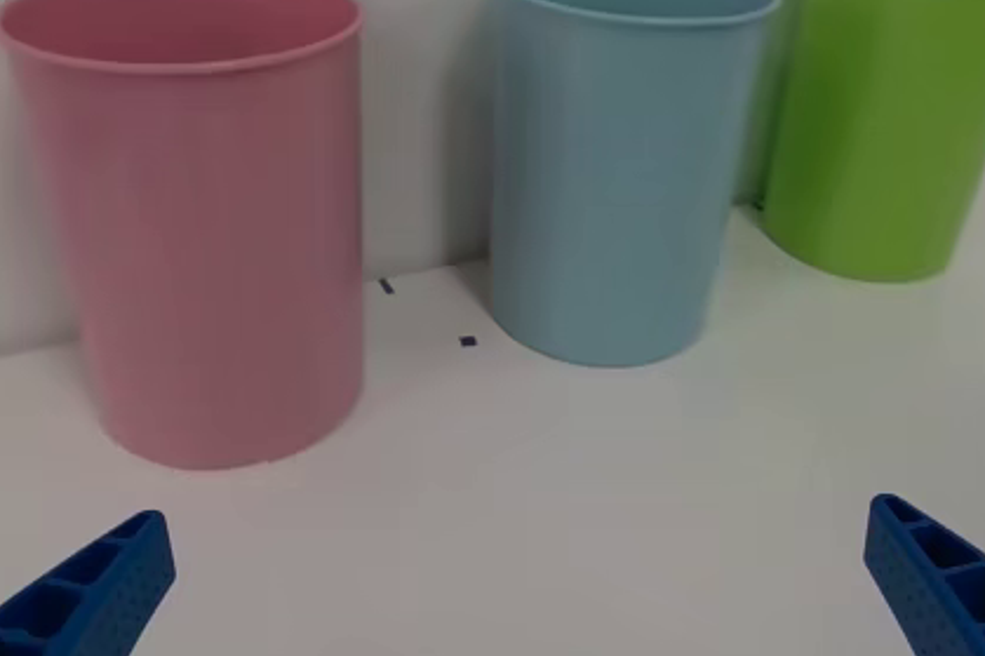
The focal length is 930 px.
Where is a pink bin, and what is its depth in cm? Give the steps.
Position in the image: (191, 222)
Endpoints: (51, 218), (359, 216)
Size in the image = sqrt((359 - 51)^2 + (218 - 216)^2) = 308 px
Real size: about 14.3 cm
Distance from the camera = focal length * real size / size in the image = 930 * 14.3 / 308 = 43.2 cm
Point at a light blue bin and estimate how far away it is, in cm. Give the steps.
Position in the image: (624, 161)
Endpoints: (491, 138), (735, 175)
Size in the image = sqrt((735 - 491)^2 + (175 - 138)^2) = 247 px
Real size: about 14.7 cm
Distance from the camera = focal length * real size / size in the image = 930 * 14.7 / 247 = 55.3 cm
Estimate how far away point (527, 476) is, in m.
0.50
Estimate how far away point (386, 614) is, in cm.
41.5
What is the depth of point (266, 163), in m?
0.41
